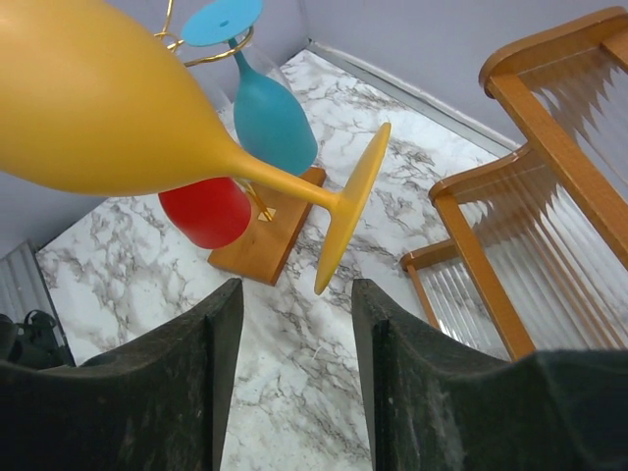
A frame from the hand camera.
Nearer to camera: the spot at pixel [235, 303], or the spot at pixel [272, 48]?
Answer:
the spot at pixel [235, 303]
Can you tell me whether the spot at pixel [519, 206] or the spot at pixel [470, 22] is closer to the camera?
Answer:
the spot at pixel [519, 206]
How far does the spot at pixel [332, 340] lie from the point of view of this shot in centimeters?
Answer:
51.9 cm
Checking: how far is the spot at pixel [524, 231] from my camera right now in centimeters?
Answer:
50.9 cm
